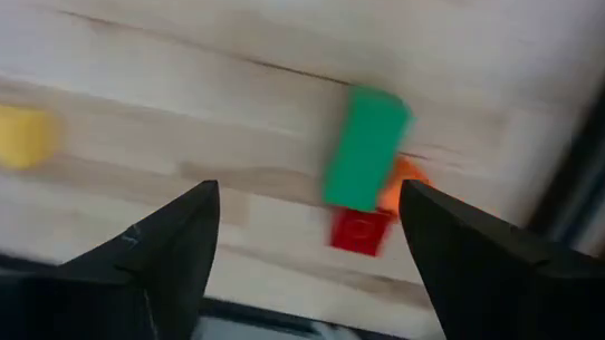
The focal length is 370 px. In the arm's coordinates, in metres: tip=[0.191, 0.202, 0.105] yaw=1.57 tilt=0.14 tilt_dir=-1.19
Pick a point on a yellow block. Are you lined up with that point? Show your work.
Yellow block: pixel (1, 130)
Where the gripper would land: (327, 93)
Offset right in the picture ~ -0.188 m
Offset up in the picture ~ -0.021 m
Picture right, in the arm's axes = (cos(yaw), sin(yaw)) = (cos(1.57), sin(1.57)) = (0.001, 1.000)
Picture up, in the arm's axes = (-sin(yaw), cos(yaw)) = (-1.000, 0.001)
Move = offset right * picture right + offset up * picture up = -0.188 * (0.001, 1.000) + (-0.021) * (-1.000, 0.001) = (0.021, -0.188) m
Target = tip + move = (0.191, 0.202) + (0.021, -0.188) = (0.212, 0.014) m
Distance to move = sqrt(0.021**2 + (-0.188)**2) = 0.189 m
Lined up (within 0.02 m)? 0.189 >= 0.02, so no
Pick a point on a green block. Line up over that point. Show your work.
Green block: pixel (366, 148)
Where the gripper would land: (327, 93)
Offset right in the picture ~ 0.021 m
Offset up in the picture ~ -0.019 m
Picture right, in the arm's axes = (cos(yaw), sin(yaw)) = (cos(1.57), sin(1.57)) = (0.001, 1.000)
Picture up, in the arm's axes = (-sin(yaw), cos(yaw)) = (-1.000, 0.001)
Move = offset right * picture right + offset up * picture up = 0.021 * (0.001, 1.000) + (-0.019) * (-1.000, 0.001) = (0.019, 0.021) m
Target = tip + move = (0.191, 0.202) + (0.019, 0.021) = (0.210, 0.223) m
Distance to move = sqrt(0.019**2 + 0.021**2) = 0.028 m
Already lined up (within 0.02 m)? 0.028 >= 0.02, so no
